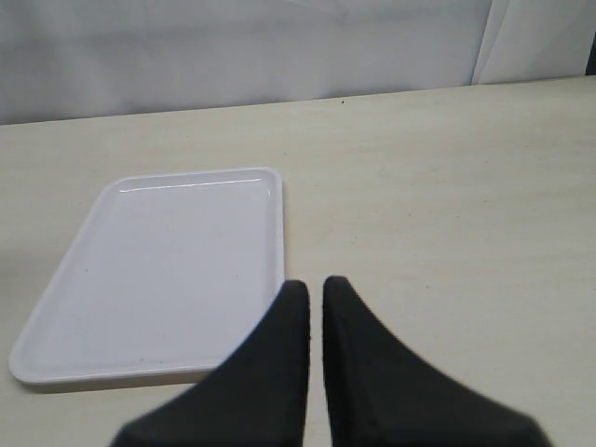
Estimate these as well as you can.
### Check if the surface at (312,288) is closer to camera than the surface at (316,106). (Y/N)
Y

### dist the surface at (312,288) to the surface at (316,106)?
0.404 m

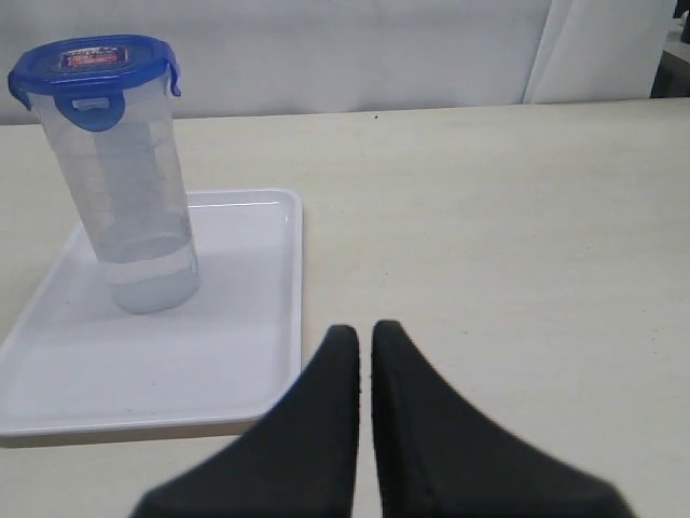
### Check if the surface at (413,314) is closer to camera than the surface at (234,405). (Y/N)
N

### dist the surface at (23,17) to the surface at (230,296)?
0.457 m

